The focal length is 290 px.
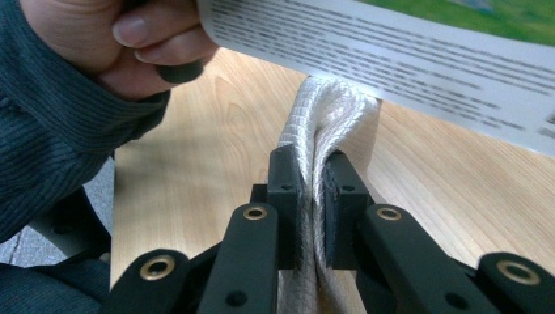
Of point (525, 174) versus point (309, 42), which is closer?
point (309, 42)

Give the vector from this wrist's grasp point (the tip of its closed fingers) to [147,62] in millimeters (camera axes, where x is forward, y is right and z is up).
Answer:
(13, -66, 48)

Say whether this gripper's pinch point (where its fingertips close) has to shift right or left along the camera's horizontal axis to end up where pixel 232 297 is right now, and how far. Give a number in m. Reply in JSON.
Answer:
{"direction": "left", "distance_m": 0.017}

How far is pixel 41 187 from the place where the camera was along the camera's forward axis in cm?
17.4

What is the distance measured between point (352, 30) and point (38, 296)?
27.0 centimetres

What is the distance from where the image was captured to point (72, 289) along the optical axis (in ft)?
0.710

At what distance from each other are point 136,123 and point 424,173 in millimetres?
205

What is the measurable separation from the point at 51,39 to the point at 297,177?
11.2 centimetres

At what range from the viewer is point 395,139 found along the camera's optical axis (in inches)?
9.54

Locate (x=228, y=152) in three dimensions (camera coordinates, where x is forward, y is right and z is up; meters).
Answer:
(0.256, -0.044, 0.004)

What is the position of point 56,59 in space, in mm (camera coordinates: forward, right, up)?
(119, -92, 41)

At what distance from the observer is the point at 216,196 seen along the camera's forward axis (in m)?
0.226

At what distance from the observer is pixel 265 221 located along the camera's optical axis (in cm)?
6.8

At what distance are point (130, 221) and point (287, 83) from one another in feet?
0.667

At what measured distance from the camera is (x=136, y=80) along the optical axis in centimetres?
13.9

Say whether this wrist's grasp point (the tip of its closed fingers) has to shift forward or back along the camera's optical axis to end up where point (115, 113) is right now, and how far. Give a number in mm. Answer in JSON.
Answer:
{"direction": "forward", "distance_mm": 32}

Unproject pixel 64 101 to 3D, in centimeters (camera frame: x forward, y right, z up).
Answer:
(13.1, -9.9, 2.6)

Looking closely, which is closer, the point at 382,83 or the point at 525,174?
the point at 382,83

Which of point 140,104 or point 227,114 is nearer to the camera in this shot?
point 140,104

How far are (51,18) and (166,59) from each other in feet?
0.134

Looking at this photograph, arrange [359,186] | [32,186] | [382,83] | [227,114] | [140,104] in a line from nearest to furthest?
[359,186], [382,83], [140,104], [32,186], [227,114]

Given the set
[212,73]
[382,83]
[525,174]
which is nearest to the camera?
[382,83]

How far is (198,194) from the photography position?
23.0 cm

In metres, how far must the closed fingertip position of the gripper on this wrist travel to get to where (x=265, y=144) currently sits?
0.146

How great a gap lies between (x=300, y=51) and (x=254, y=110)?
188 mm

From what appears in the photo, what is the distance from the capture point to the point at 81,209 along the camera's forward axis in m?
0.374

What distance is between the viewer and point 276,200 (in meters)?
0.077
